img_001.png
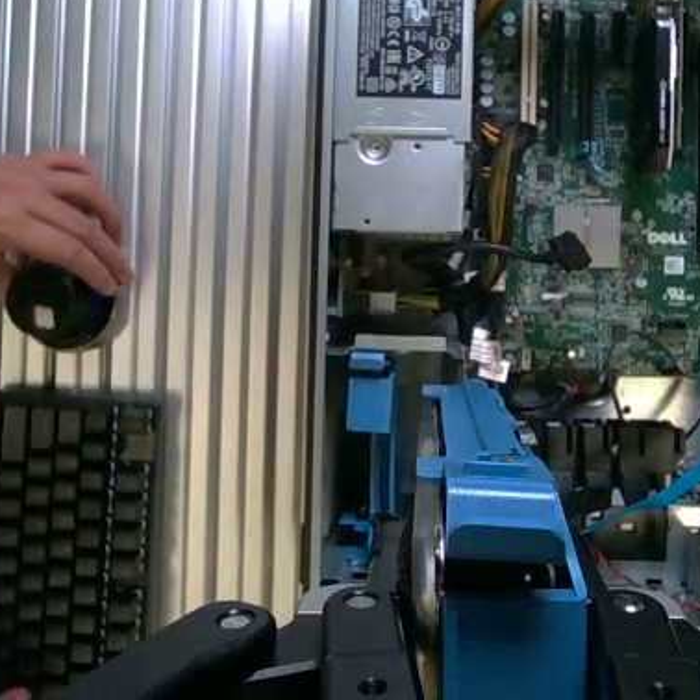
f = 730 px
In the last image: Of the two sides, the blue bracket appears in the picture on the right.
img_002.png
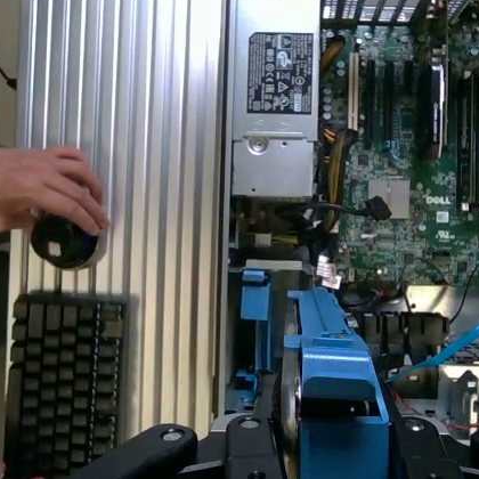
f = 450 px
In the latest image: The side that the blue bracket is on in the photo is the right.
